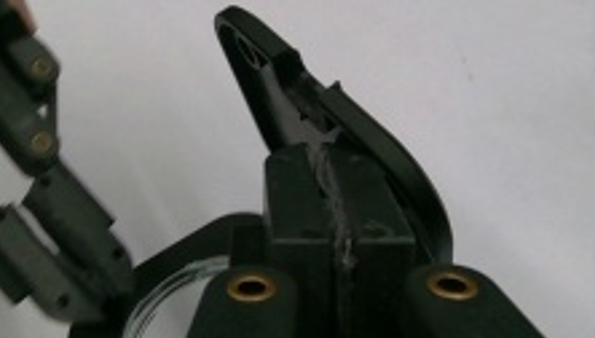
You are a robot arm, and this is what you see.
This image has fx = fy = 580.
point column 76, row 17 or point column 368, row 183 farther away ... point column 76, row 17
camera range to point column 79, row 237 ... 6 inches
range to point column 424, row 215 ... 4 inches
